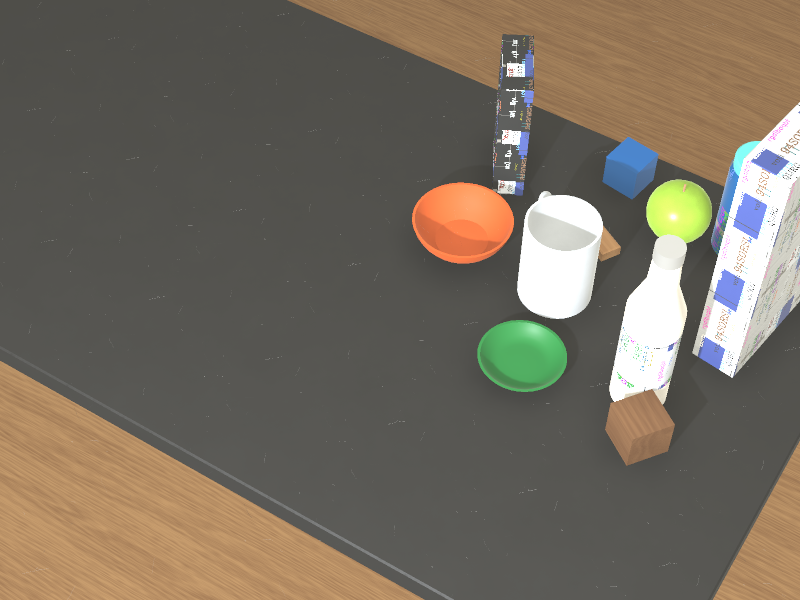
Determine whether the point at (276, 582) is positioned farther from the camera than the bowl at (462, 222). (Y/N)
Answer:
Y
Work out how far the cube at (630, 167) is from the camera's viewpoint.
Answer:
Depth: 1.74 m.
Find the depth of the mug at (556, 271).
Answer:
Looks like 1.59 m.
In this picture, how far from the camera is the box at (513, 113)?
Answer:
Estimated at 1.67 m.
